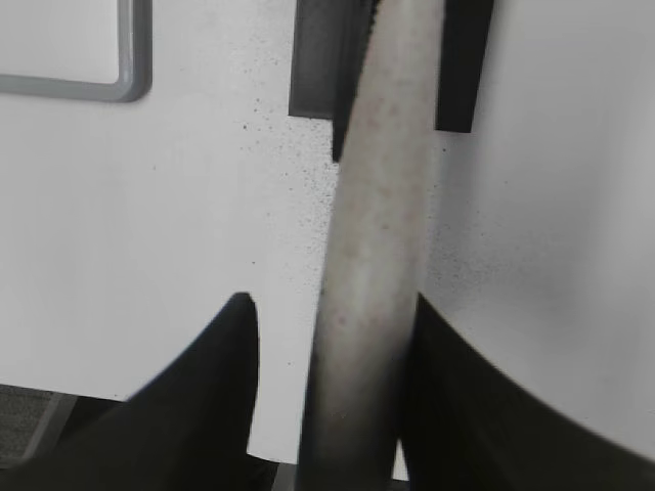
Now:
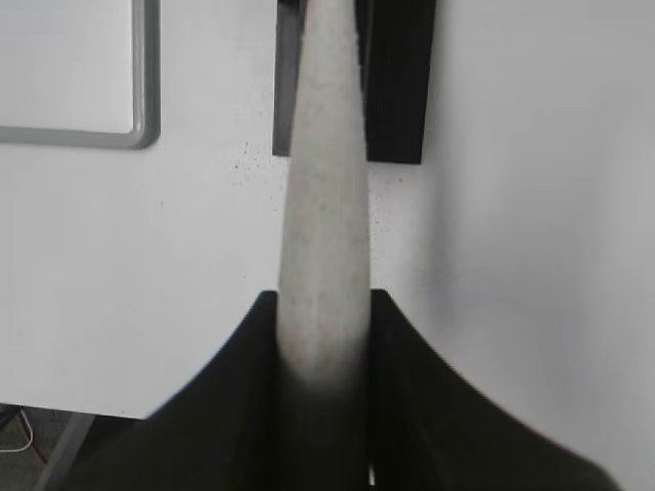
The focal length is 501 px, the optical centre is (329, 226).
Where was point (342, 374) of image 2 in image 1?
moved
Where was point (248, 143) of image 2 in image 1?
[259, 100]
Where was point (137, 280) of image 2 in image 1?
[130, 256]
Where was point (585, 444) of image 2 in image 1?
[625, 444]
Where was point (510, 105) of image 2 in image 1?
[584, 63]
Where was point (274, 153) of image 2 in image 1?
[291, 113]
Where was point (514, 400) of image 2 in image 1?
[551, 398]
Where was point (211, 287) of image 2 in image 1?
[215, 267]
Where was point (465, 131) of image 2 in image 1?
[525, 93]
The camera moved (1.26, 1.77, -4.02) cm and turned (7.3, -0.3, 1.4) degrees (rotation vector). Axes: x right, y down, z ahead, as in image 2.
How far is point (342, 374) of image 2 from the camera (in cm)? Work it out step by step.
In image 1: it moved, so can't triangulate
Depth by eye ~ 8.3 cm
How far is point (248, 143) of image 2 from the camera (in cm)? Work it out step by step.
In image 1: (259, 100)
Lens distortion: small
Corrected for the turn = (259, 100) rotated by (-7.3, 0.3, -1.4) degrees = (261, 168)
Shift in y = 168 - 143 = 25 px
Pixels from centre = 168 - 226 = -58 px
Depth = (focal length * move down - pixels from centre * move ahead) / shift = (501 * 1.77 - (-58) * (-4.02)) / 25 = (886.77 - 233.16) / 25 = 653.61 / 25 = 26.1 cm
